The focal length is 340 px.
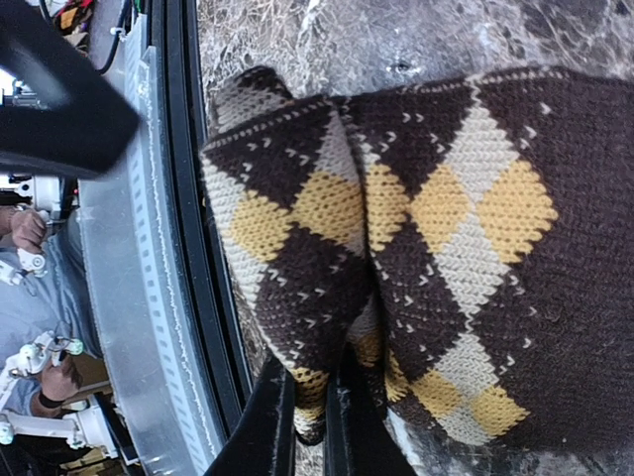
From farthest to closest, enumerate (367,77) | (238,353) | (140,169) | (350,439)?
(140,169) > (238,353) > (367,77) > (350,439)

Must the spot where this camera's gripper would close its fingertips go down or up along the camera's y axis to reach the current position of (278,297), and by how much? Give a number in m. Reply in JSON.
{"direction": "up", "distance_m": 0.039}

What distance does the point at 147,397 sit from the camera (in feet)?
0.87

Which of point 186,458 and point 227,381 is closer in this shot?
point 227,381

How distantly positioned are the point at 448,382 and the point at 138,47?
0.36 metres

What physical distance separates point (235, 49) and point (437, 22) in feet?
0.34

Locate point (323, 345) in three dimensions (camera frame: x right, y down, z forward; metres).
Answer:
(0.003, 0.024, 0.074)

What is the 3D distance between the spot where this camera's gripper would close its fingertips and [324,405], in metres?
0.02

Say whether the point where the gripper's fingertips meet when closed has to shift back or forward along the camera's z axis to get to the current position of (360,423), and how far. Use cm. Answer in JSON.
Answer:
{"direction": "back", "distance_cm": 3.2}

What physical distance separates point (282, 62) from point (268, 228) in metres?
0.09

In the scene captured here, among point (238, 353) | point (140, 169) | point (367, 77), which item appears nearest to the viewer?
point (367, 77)

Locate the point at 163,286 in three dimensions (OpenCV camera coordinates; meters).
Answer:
(-0.093, 0.031, 0.204)

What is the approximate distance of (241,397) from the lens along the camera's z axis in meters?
0.15

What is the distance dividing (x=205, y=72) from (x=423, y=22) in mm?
127

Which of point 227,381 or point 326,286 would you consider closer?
point 326,286

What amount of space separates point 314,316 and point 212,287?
0.10 m

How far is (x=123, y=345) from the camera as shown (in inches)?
12.50

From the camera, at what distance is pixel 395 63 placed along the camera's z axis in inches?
3.37

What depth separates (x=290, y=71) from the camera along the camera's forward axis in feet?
0.38

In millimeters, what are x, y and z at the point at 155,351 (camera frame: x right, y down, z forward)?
(-116, 86, 229)

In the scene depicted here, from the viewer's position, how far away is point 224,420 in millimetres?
166

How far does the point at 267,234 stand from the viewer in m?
0.07

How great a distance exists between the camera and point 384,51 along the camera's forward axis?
8.8 centimetres

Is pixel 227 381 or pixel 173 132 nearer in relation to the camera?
pixel 227 381

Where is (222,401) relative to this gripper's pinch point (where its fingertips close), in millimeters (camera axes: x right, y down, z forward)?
(-47, 36, 71)

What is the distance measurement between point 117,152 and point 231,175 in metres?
0.03

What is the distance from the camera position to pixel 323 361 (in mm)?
75
